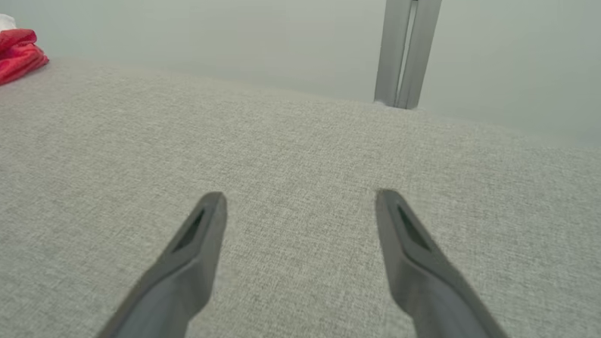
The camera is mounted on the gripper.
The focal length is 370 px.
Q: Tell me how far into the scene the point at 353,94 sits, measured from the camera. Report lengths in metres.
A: 0.652 metres
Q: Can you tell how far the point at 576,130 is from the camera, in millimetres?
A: 549 millimetres
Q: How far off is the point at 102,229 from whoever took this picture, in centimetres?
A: 19.1 centimetres
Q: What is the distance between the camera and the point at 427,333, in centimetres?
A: 7.4 centimetres
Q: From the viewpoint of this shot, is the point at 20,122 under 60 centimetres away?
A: yes
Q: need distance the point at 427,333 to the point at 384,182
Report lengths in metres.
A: 0.159 metres
